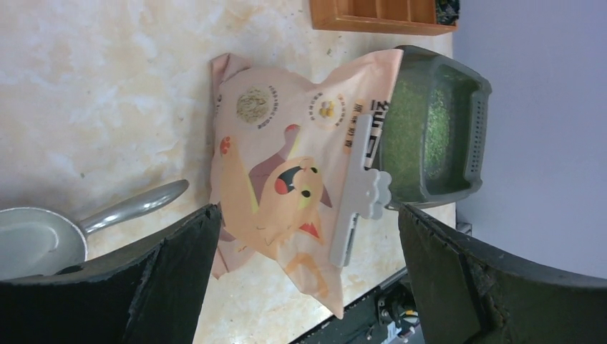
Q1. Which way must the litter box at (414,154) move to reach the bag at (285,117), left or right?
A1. left

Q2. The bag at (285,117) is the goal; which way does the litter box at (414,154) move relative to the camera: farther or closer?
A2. closer

